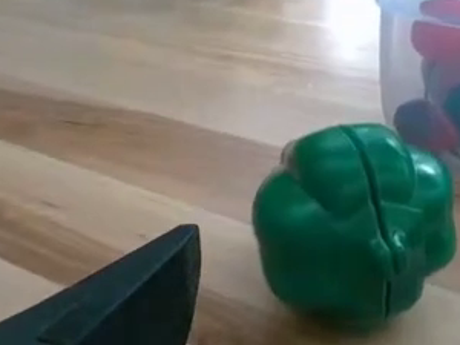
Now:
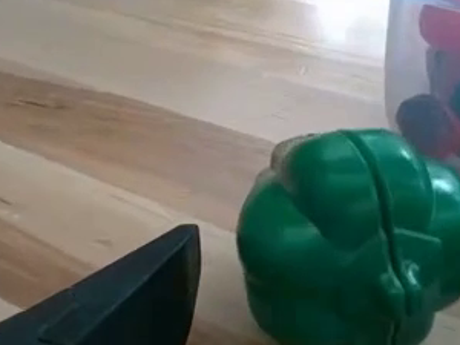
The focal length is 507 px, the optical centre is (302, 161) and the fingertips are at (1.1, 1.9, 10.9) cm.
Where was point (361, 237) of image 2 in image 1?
[354, 208]
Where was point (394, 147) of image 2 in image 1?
[381, 137]
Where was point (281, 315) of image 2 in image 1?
[290, 277]
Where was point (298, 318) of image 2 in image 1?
[304, 279]
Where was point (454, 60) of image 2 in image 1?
[445, 68]
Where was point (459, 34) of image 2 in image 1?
[447, 45]
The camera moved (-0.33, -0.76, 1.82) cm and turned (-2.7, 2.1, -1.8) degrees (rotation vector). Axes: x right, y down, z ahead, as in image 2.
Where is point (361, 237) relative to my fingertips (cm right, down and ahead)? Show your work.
Same point in image 1: (354, 208)
Lens distortion: small
Corrected for the turn = (354, 208) rotated by (2.7, -2.1, 1.8) degrees = (334, 185)
Disparity in y = 185 - 237 = -52 px
Pixels from centre = 185 - 161 = 24 px
Depth = (focal length * move down - pixels from centre * move ahead) / disparity = (507 * (-0.76) - 24 * 1.82) / (-52) = (-385.32 - 43.68) / (-52) = -429 / (-52) = 8.2 cm
Right of the camera = (x - centre x) * depth / focal length = (361 - 302) * 8.2 / 507 = 1.0 cm
Down from the camera = (y - centre y) * depth / focal length = (237 - 161) * 8.2 / 507 = 1.2 cm
From the fingertips = (right, down, depth) - fingertips = (1.0, 1.2, 8.2) - (1.1, 1.9, 10.9) = (-0.1, -0.7, -2.7) cm
Between the fingers? maybe
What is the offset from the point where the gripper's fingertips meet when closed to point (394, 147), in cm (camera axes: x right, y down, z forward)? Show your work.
Same point in image 1: (381, 137)
Lens distortion: small
Corrected for the turn = (381, 137) rotated by (2.7, -2.1, 1.8) degrees = (363, 115)
Disparity in y = 115 - 147 = -32 px
Pixels from centre = 115 - 161 = -46 px
Depth = (focal length * move down - pixels from centre * move ahead) / disparity = (507 * (-0.76) - (-46) * 1.82) / (-32) = (-385.32 - (-83.72)) / (-32) = -301.6 / (-32) = 9.4 cm
Right of the camera = (x - centre x) * depth / focal length = (394 - 302) * 9.4 / 507 = 1.7 cm
Down from the camera = (y - centre y) * depth / focal length = (147 - 161) * 9.4 / 507 = -0.3 cm
From the fingertips = (right, down, depth) - fingertips = (1.7, -0.3, 9.4) - (1.1, 1.9, 10.9) = (0.6, -2.2, -1.5) cm
Between the fingers? no
